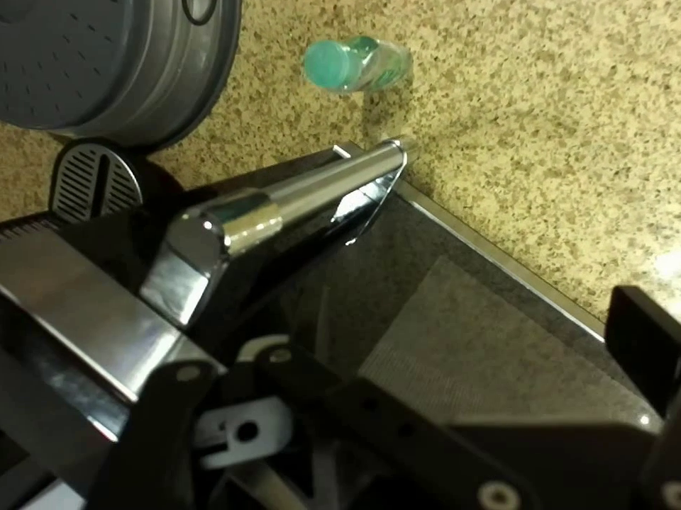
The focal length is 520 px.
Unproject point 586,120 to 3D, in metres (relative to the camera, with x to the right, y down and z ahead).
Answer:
(0.159, -0.087, 0.327)

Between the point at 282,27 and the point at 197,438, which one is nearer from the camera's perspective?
the point at 197,438

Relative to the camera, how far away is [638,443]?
0.088 m

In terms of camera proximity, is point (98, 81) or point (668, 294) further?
point (98, 81)

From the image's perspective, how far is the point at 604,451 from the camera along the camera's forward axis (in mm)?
87

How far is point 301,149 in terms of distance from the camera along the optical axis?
1.349ft

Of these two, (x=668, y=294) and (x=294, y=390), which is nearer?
(x=294, y=390)

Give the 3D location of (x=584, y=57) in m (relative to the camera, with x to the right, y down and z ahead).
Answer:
(0.153, -0.124, 0.317)

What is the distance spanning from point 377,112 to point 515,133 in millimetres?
100

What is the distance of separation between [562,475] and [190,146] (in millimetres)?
421

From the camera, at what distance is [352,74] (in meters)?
0.269

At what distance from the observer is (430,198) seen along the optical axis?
0.383 m

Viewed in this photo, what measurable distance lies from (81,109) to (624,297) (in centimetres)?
36.9

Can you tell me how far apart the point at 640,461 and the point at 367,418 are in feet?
0.152

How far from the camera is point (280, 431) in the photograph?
0.117 m

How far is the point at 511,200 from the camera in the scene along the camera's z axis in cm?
35.9

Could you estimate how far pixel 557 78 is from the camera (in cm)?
32.6

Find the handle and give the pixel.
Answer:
(320, 188)
